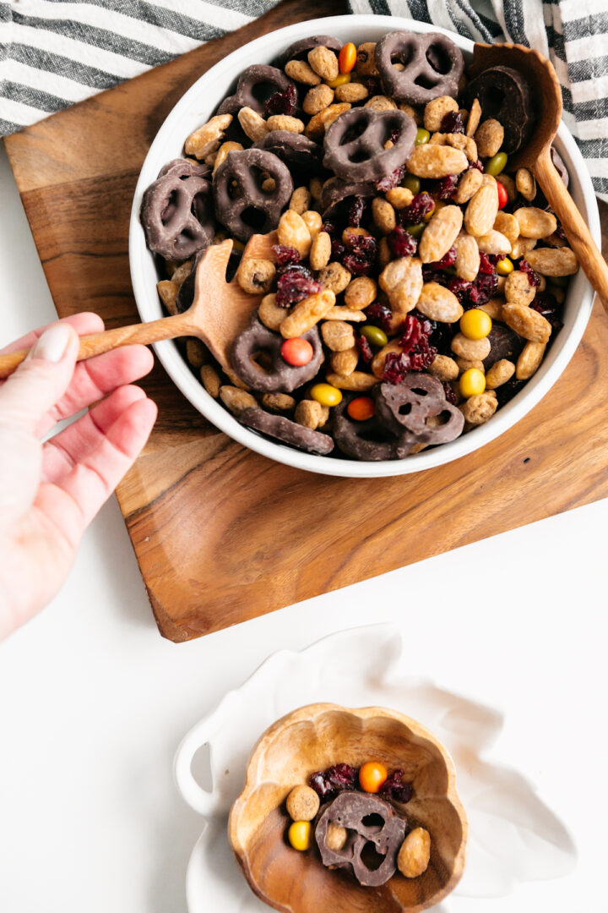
<question>For my lab report, what is the width of the white ceramic bowl @ (148, 275)? Give it in centimeters. Format: JSON</question>
<answer>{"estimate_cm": 23.5}</answer>
